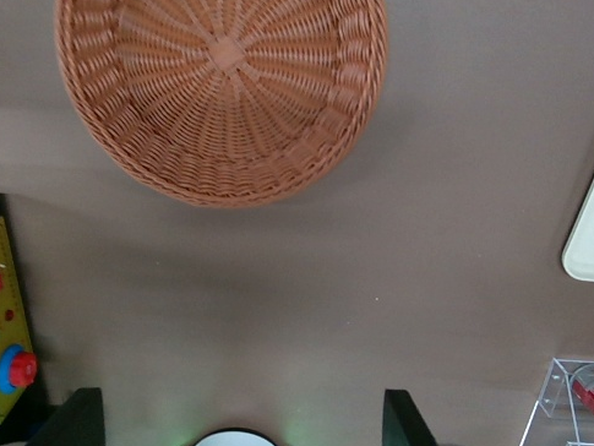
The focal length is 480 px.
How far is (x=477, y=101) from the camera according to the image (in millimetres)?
499

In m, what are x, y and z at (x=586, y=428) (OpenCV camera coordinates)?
(0.415, 0.295, 0.679)

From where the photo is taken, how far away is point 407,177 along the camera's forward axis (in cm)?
53.2

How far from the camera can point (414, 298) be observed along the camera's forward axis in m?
0.60

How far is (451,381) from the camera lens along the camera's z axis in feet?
2.15

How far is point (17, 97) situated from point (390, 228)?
1.406ft

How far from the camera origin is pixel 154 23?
17.86 inches

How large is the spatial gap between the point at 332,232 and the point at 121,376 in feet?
1.19

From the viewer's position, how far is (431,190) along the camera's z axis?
0.54 meters

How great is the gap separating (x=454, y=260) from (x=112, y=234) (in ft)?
1.35

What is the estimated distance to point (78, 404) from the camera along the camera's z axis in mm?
130

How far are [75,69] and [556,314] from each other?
0.62 m

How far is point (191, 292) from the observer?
591mm

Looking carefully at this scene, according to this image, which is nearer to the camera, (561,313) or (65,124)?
(65,124)

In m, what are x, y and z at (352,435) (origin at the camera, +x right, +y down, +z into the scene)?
(0.082, 0.317, 0.696)

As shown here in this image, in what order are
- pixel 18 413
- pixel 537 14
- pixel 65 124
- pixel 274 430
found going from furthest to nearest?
1. pixel 274 430
2. pixel 18 413
3. pixel 65 124
4. pixel 537 14

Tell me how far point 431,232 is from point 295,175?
18.7 centimetres

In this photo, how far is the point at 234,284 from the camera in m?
0.59

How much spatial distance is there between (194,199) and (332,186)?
0.15 m

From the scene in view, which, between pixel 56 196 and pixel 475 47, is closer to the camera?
pixel 475 47

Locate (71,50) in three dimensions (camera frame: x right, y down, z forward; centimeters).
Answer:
(-19.9, -15.2, 41.9)

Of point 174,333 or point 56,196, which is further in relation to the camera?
point 174,333

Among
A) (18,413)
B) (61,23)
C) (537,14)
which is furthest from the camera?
(18,413)
